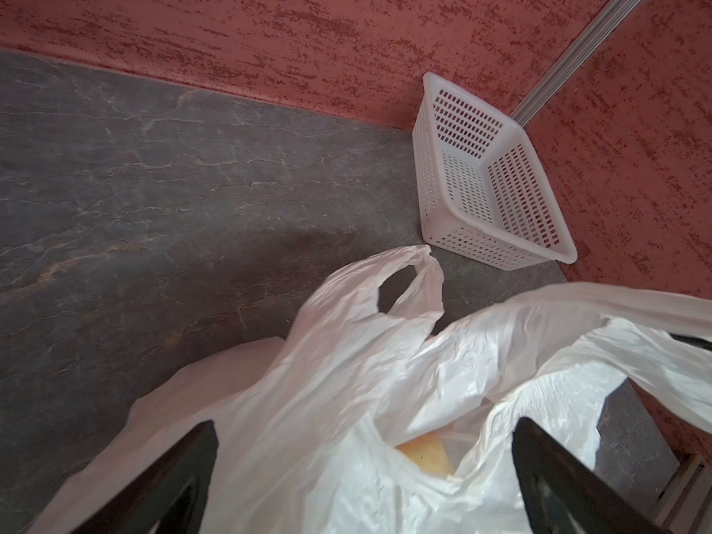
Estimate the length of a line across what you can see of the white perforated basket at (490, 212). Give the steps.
True span: about 33.6 cm
Opposite edges: (483, 101), (502, 268)
Span in the image = sqrt((502 - 483)^2 + (268 - 101)^2) = 168 px
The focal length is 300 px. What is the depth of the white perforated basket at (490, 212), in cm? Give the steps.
Distance = focal length * true span / span in the image = 300 * 33.6 / 168 = 60.0 cm
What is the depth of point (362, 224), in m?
0.455
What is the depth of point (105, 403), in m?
0.235
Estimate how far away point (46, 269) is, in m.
0.260
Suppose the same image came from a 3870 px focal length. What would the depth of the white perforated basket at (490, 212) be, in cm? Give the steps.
Distance = focal length * true span / span in the image = 3870 * 33.6 / 168 = 774.0 cm
